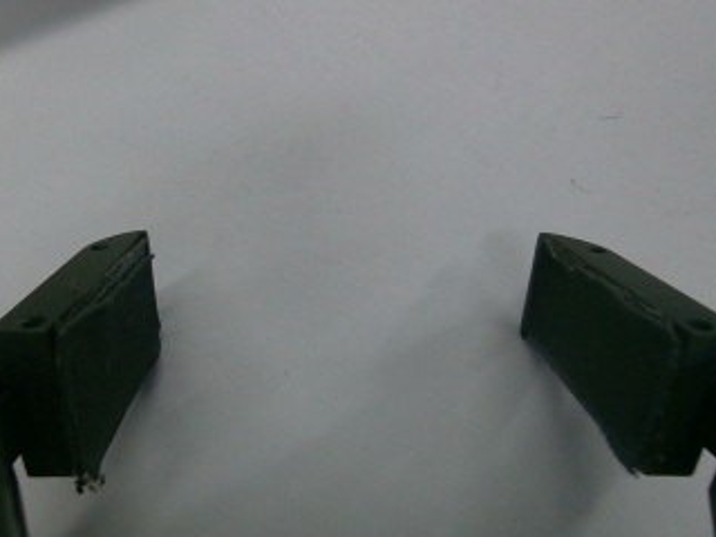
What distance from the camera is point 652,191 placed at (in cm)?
13.0

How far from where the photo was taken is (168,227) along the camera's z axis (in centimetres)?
11.1

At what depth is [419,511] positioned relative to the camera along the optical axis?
3.58 inches

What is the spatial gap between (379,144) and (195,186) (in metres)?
0.05

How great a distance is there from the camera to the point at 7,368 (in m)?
0.06

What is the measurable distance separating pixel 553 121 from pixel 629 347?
3.33 inches

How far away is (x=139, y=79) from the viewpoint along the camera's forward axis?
0.426 ft

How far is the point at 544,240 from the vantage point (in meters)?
0.09

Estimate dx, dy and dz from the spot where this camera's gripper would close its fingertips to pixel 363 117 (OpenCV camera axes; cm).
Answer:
(0.2, -4.3, 1.9)

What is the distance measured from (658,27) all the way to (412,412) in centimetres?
14.5

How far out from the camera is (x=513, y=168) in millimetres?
129

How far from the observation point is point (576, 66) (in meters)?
0.15

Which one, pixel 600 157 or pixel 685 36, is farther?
pixel 685 36

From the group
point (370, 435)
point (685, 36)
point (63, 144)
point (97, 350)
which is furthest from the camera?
point (685, 36)

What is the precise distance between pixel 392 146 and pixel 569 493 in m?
0.09

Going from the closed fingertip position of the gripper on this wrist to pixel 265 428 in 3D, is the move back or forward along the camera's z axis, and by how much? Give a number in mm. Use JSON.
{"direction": "back", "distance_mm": 18}

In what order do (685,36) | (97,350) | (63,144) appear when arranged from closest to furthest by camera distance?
(97,350), (63,144), (685,36)

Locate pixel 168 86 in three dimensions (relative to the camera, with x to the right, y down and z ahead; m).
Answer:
(-0.052, -0.051, 0.130)

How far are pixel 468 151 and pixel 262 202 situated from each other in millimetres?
55

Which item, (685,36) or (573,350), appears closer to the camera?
(573,350)

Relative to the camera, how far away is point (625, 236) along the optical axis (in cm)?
12.3

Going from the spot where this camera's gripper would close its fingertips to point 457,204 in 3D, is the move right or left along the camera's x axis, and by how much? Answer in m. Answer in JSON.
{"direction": "right", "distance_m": 0.025}

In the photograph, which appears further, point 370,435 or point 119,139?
point 119,139

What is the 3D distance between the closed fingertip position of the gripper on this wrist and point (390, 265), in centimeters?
0.9

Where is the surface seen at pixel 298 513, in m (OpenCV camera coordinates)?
(-0.011, 0.045, 0.088)

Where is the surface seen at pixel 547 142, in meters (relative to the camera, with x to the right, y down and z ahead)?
(0.050, -0.034, 0.134)

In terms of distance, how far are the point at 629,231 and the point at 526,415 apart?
0.180 ft
